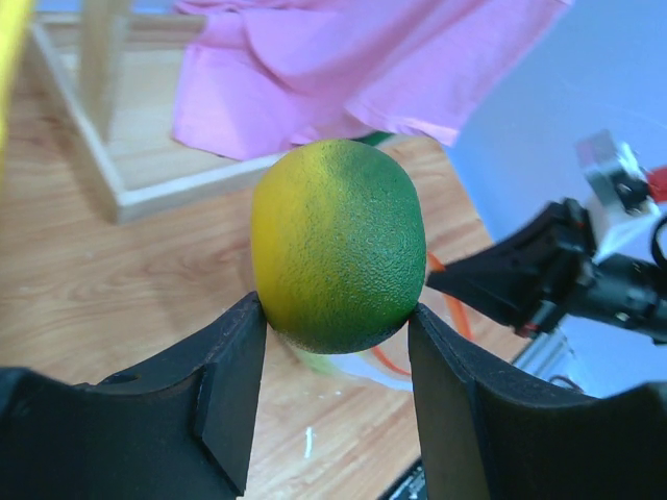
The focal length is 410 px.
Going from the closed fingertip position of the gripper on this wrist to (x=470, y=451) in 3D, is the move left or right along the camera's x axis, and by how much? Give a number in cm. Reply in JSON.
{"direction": "right", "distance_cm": 2.5}

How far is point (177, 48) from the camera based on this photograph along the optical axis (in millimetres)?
566

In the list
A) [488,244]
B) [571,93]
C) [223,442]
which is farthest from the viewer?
[488,244]

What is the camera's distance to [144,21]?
1.681ft

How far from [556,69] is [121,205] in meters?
0.72

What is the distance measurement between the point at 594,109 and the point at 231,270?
2.142 ft

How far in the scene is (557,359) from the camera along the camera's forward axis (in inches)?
31.99

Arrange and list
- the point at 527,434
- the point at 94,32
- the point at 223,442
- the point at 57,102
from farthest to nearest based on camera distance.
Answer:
1. the point at 57,102
2. the point at 94,32
3. the point at 223,442
4. the point at 527,434

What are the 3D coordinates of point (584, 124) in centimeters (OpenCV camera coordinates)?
(42.6, -22.6, 70.3)

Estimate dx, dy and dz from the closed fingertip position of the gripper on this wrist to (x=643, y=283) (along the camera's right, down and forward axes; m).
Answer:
(0.225, 0.004, 0.148)

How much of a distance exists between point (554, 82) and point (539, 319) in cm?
57.3

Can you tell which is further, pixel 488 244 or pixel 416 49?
pixel 488 244

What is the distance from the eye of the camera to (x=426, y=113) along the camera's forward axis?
443 millimetres

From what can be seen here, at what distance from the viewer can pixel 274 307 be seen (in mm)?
126

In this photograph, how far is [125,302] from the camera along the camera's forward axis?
0.43 meters

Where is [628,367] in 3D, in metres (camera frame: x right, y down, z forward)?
(0.570, 0.224, 0.792)

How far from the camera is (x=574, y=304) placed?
0.30 m

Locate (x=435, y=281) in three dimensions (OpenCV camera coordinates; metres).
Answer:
(0.087, 0.026, 0.371)

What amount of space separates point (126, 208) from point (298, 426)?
12.48 inches

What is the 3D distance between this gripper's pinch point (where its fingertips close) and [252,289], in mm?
387

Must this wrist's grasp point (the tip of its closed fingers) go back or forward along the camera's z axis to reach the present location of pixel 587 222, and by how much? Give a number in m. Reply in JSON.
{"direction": "forward", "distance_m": 0.146}

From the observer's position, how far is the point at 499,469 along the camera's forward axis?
0.213 feet

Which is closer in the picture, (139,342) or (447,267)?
(447,267)

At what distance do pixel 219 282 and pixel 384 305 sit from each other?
408mm

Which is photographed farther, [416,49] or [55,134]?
[55,134]

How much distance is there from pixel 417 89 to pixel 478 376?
0.39 m

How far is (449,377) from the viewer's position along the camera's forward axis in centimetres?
9.0
